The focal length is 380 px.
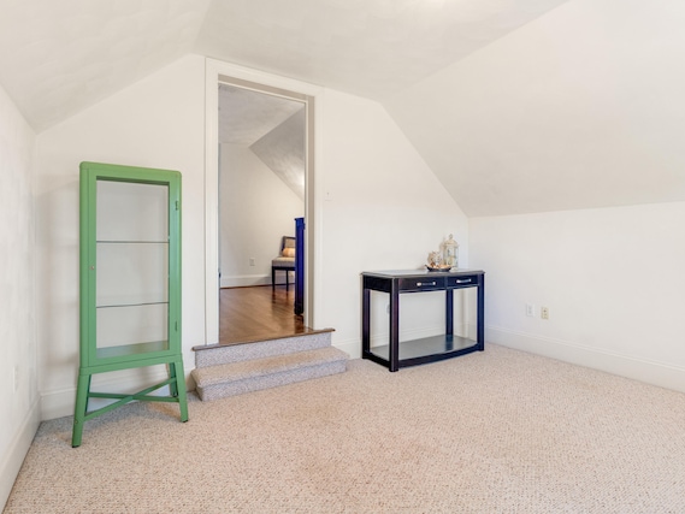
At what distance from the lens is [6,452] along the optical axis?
1.58 meters

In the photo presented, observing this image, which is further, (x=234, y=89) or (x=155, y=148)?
(x=234, y=89)

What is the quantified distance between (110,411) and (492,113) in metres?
3.26

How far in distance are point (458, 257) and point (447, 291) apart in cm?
42

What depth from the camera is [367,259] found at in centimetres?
352

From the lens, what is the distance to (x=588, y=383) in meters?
2.81

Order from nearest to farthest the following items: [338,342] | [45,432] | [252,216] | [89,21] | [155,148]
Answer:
1. [89,21]
2. [45,432]
3. [155,148]
4. [338,342]
5. [252,216]

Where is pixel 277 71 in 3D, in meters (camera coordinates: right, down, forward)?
(-0.50, -1.43, 2.97)

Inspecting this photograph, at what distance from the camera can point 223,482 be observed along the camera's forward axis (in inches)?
65.3

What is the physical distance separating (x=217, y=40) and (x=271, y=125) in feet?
8.98

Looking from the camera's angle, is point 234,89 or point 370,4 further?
point 234,89

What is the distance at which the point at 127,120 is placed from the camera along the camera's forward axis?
245cm

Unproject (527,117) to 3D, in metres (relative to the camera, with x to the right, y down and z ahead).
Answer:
(1.34, -1.01, 2.78)

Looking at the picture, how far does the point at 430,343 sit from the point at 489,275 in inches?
38.8

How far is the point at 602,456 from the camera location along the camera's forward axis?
1843 mm

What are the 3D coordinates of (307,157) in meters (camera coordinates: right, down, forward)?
(-0.30, -0.86, 3.30)

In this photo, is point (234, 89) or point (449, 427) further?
point (234, 89)

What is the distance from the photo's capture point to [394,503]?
1517mm

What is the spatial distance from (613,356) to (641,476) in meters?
1.55

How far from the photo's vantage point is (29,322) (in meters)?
2.06

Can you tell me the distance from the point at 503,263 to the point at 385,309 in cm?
129

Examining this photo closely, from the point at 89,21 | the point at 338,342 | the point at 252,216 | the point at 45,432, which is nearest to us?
the point at 89,21

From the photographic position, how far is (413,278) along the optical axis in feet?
10.4
